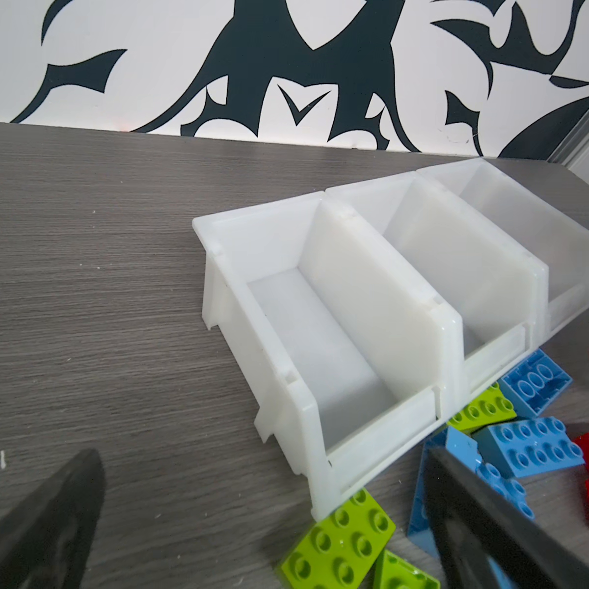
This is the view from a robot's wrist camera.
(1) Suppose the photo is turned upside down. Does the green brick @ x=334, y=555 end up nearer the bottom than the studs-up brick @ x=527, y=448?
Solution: No
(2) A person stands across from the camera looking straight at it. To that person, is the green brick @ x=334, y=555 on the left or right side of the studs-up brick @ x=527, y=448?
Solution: Right
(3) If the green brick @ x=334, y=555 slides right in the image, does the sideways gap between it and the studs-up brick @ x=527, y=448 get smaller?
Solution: Yes
